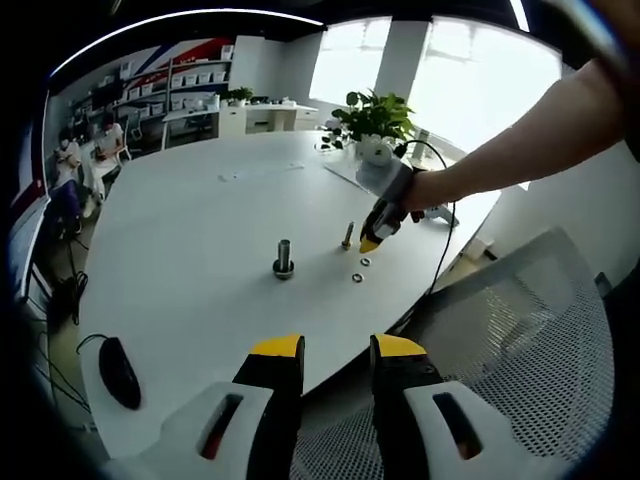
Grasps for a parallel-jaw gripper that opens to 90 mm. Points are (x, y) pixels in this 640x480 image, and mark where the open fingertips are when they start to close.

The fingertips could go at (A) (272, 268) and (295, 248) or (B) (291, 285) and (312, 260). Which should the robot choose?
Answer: A

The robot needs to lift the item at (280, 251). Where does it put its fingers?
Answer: [[273, 259], [294, 258]]

